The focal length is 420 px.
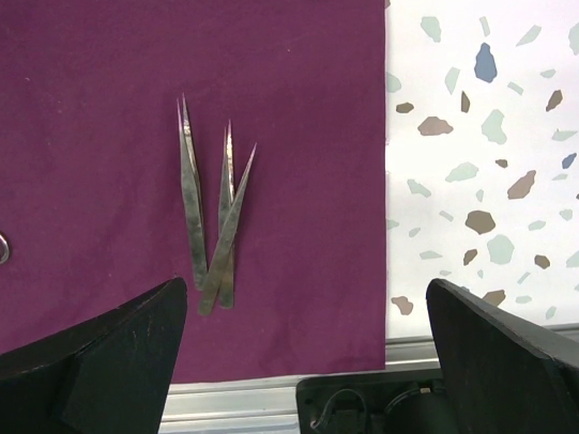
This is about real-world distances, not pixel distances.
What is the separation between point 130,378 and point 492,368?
87 mm

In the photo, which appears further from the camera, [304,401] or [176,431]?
[176,431]

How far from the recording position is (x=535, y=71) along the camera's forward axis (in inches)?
9.45

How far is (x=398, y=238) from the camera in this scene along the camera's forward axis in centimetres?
28.2

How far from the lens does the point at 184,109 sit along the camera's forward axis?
25.2cm

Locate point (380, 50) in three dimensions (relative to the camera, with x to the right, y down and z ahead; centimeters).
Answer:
(5.1, -9.3, 23.8)

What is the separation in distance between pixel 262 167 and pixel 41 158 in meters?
0.14

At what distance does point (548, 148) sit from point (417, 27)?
0.367ft

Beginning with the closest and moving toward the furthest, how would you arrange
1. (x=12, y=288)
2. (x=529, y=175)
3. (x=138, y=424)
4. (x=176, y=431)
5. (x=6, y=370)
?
(x=6, y=370), (x=138, y=424), (x=529, y=175), (x=12, y=288), (x=176, y=431)

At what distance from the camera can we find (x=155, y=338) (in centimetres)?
11.9

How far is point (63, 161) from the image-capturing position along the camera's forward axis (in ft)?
0.88

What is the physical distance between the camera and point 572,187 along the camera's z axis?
0.27 meters

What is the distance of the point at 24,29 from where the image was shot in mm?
241

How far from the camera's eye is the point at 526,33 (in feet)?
0.77

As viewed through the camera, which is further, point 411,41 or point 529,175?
point 529,175

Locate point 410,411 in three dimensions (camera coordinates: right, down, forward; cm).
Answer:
(8.9, 14.3, 29.8)

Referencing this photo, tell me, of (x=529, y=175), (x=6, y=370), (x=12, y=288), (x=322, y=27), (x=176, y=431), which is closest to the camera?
(x=6, y=370)

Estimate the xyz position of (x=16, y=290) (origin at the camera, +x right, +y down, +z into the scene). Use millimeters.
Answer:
(-192, 52, 301)

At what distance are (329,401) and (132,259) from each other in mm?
184

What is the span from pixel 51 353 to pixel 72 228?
0.22 meters

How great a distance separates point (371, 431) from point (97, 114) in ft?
1.00

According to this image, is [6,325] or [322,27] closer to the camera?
[322,27]

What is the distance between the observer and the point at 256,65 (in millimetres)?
243
